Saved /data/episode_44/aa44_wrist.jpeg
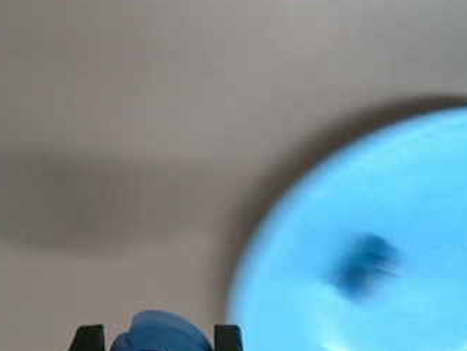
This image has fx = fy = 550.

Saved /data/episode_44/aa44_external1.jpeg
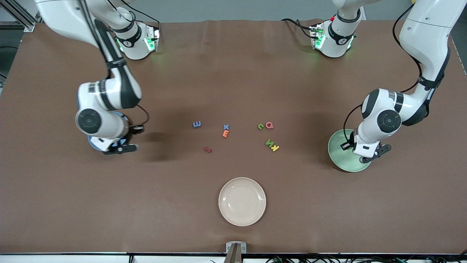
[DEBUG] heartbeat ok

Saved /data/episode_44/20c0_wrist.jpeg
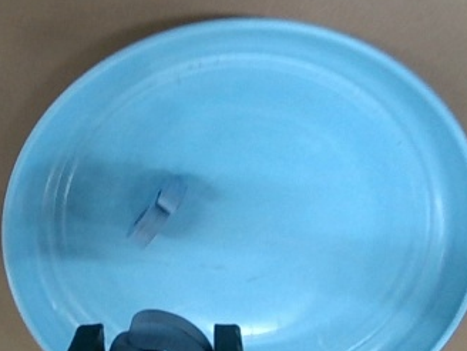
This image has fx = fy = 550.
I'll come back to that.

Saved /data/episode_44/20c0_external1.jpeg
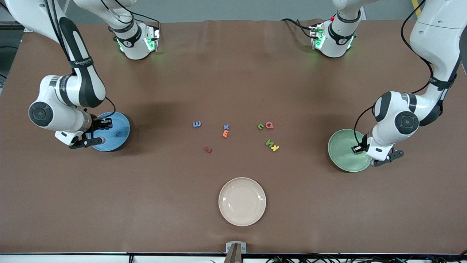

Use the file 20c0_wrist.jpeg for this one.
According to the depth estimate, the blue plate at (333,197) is 24 cm from the camera.
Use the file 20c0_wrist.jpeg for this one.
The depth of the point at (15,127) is 22 cm.
